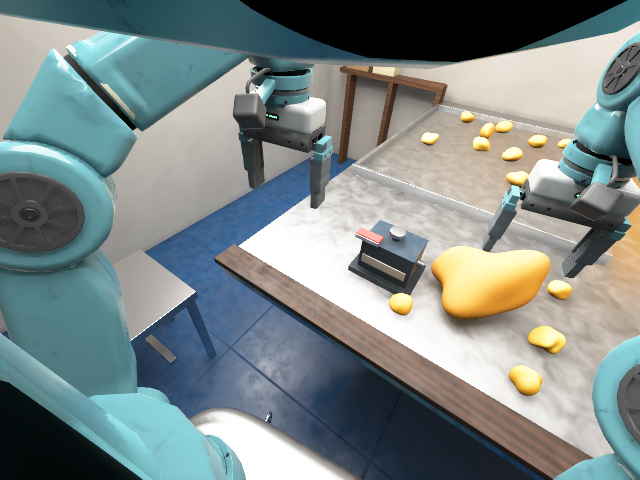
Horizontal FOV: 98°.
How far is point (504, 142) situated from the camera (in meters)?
1.67

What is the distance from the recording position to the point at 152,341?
1.22 meters

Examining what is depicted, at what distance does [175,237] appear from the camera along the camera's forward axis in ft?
6.64

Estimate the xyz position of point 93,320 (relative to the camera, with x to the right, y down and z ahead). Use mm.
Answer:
(-198, 71, 245)

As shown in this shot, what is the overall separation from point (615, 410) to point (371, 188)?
1.09 meters

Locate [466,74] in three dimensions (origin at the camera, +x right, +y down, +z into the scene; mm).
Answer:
(1120, -1265, 2143)

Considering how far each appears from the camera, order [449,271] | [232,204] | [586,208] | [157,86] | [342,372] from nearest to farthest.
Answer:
[157,86], [586,208], [449,271], [342,372], [232,204]

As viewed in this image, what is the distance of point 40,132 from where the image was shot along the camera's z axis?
19.3cm

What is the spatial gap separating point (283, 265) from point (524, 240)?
2.811 feet

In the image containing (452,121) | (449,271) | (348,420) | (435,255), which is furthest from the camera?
(452,121)

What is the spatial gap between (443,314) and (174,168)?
70.92 inches

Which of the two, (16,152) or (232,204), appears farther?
(232,204)

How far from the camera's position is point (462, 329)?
71.6 cm

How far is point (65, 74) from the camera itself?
0.19 meters

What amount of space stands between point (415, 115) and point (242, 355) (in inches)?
93.38

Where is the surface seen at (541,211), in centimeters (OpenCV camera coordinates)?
(26.7, -3.4, 33.8)

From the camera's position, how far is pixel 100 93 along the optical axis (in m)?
0.20

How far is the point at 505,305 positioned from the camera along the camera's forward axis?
675mm

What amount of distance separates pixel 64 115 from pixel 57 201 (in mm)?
60

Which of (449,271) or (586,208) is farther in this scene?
(449,271)

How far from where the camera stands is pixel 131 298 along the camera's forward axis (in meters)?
1.04

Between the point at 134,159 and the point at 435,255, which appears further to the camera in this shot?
the point at 134,159

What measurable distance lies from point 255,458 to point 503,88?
8.587 feet
